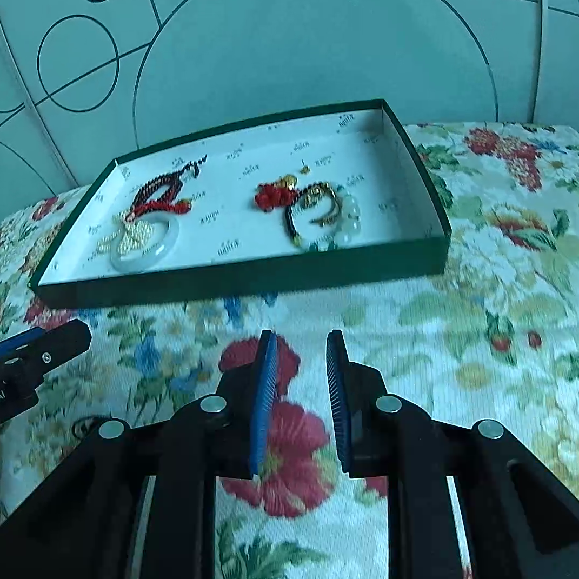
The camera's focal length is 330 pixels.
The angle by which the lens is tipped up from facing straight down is 40°.
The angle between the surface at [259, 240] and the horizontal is 1°.
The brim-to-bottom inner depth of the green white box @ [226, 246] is 3 centimeters.
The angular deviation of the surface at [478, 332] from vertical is 90°.
